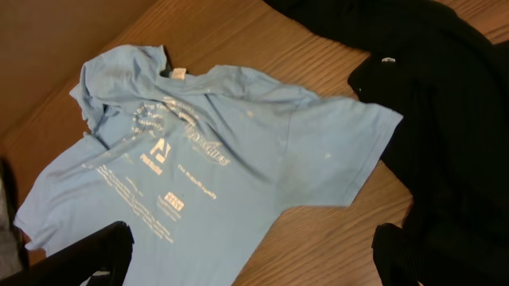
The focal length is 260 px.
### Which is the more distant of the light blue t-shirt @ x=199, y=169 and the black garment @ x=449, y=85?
light blue t-shirt

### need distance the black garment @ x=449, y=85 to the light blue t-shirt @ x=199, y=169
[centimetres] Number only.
39.7

